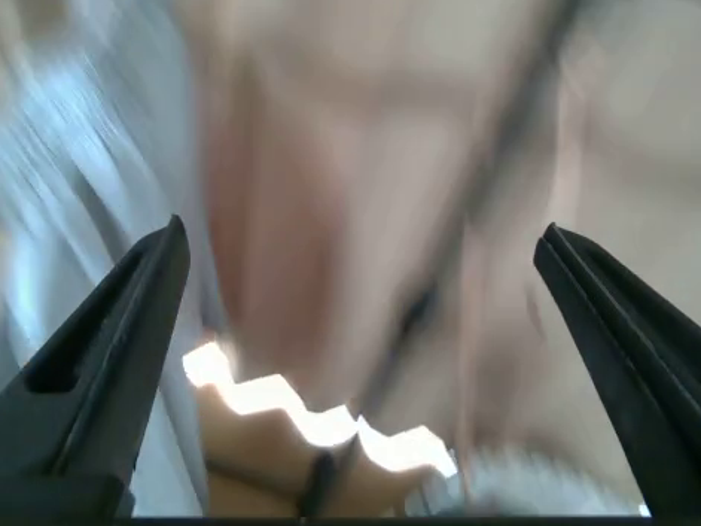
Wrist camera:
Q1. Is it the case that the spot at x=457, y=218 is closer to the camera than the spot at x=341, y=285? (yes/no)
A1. Yes.

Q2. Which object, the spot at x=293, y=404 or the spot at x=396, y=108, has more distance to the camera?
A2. spot at x=293, y=404

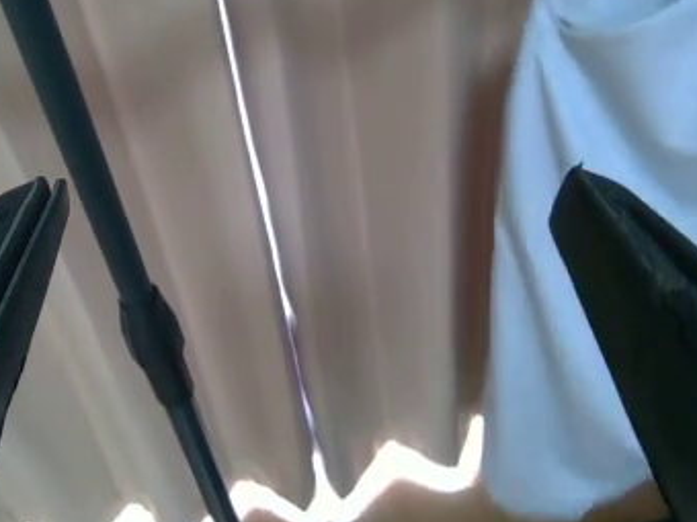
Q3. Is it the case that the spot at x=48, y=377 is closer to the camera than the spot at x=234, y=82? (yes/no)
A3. No.

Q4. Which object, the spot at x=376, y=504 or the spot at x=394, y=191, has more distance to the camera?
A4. spot at x=376, y=504

